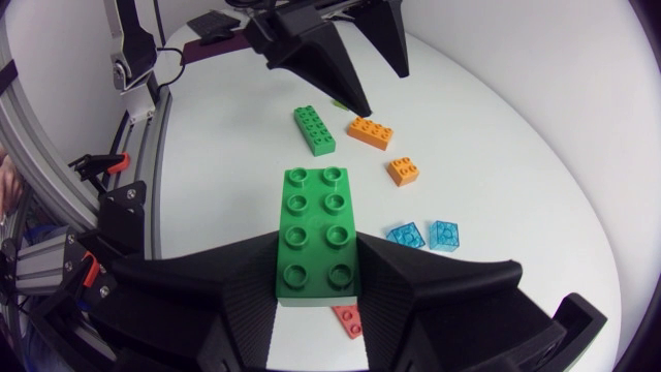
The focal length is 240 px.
range to the spot at pixel (510, 136) ... 41.7cm
camera-to-spot at pixel (165, 131) distance ... 35.1cm
Euclidean the spot at pixel (317, 273)–the spot at pixel (165, 131) ... 40.0cm
the spot at pixel (214, 164) camera depth ... 31.2cm
